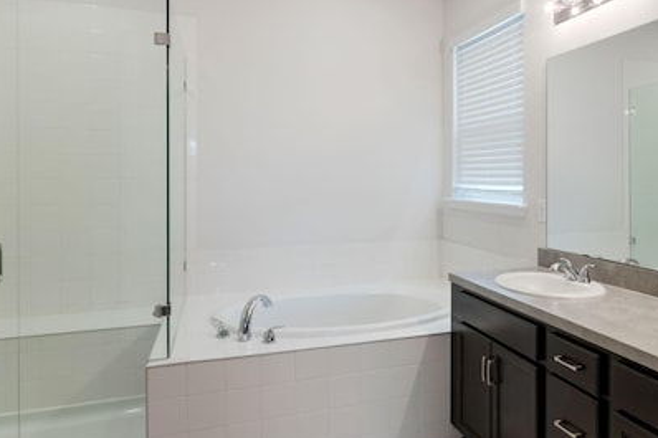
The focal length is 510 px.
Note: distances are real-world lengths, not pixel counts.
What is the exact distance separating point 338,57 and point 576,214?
1885 mm

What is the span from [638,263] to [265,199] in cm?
220

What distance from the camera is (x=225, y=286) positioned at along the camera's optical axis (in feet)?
11.0

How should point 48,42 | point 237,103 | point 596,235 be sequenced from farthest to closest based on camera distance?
point 237,103, point 48,42, point 596,235

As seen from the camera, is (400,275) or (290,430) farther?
(400,275)

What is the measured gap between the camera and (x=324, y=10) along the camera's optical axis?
3.33m

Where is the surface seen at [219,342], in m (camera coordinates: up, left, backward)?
(-0.56, 0.49, -2.50)

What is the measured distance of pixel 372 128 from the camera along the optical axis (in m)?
3.48

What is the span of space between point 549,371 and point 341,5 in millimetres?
2634

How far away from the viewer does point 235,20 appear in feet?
10.6

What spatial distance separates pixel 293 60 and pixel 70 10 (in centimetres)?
122

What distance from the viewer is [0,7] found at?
265 cm

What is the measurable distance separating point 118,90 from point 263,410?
1.81m

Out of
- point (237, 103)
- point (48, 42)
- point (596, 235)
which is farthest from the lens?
point (237, 103)

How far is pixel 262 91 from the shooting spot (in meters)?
3.29

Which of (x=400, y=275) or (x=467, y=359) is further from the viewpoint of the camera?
(x=400, y=275)

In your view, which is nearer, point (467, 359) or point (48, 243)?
point (467, 359)

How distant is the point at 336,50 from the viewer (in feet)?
11.1

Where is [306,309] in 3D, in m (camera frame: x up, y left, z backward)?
(-0.55, 0.12, -3.27)

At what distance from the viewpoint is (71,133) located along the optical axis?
2.86 m

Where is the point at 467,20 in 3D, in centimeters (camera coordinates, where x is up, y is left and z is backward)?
(129, -90, -314)

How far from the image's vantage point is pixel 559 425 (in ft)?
5.44

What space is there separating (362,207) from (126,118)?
152cm
